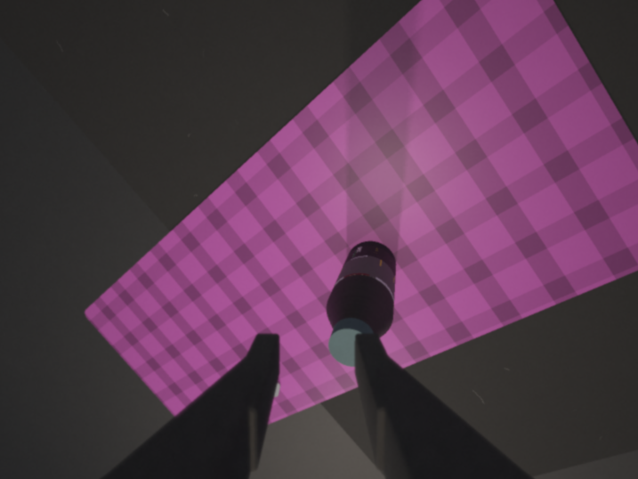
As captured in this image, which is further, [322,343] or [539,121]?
[322,343]

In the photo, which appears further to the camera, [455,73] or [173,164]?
[173,164]

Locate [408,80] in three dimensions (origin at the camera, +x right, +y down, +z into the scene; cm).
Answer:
(8.0, -14.1, 27.4)

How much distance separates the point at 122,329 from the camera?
47.5 centimetres

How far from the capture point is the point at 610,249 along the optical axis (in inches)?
10.88

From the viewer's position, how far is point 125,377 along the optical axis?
1636 mm

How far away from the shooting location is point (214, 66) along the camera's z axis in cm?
31.4

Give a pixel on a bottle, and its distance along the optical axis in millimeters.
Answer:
[361, 298], 227 millimeters

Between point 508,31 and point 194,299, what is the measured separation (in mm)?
439

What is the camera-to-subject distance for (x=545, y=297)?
303 millimetres

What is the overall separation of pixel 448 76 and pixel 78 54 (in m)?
0.396

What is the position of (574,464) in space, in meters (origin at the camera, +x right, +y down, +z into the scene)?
(0.293, 0.258, 0.354)

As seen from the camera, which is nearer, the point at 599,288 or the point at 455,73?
the point at 455,73

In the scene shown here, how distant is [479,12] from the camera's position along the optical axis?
247 millimetres

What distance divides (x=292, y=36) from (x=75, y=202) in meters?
1.472

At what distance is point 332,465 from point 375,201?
1.582 metres

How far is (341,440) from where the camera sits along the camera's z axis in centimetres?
138.8

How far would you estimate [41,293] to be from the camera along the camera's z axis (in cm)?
159.0
